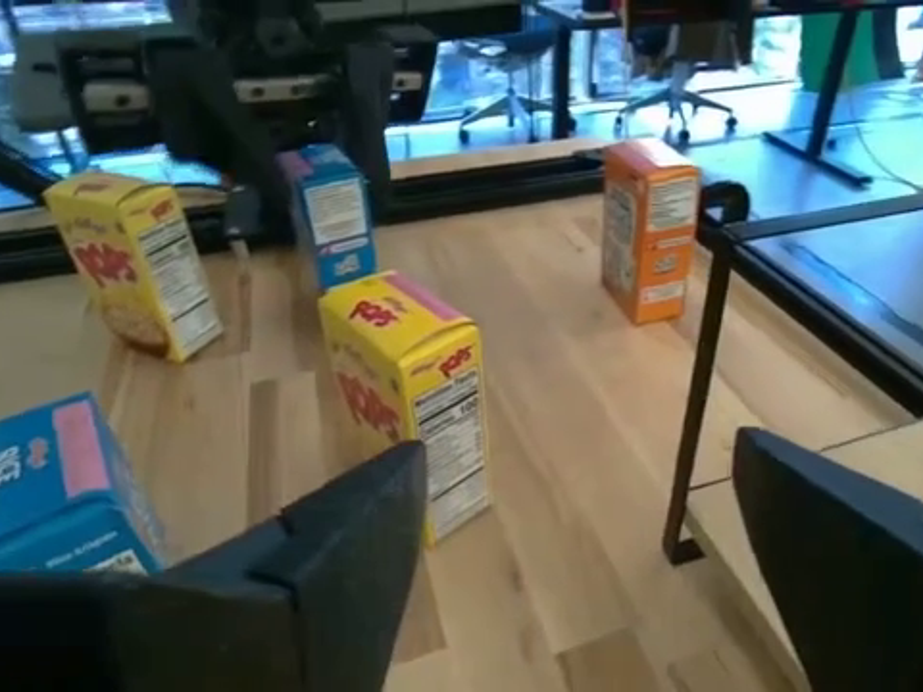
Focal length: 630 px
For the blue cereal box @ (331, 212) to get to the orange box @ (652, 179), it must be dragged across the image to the right.
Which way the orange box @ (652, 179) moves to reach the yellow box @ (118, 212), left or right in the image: left.
